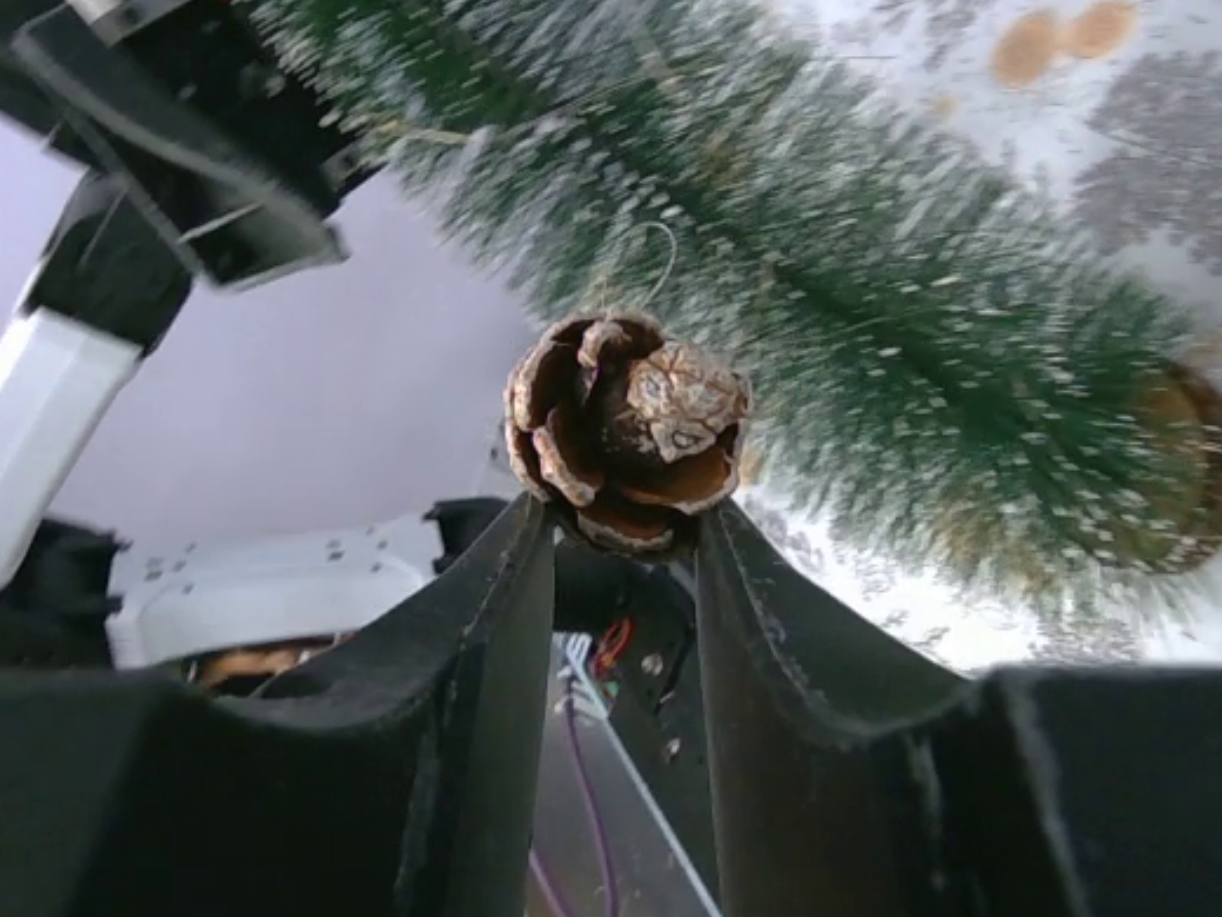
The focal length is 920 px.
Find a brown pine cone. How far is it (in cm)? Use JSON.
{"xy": [626, 419], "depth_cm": 13.0}
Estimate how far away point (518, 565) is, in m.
0.106
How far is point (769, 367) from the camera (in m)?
0.254
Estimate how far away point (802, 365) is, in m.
0.255
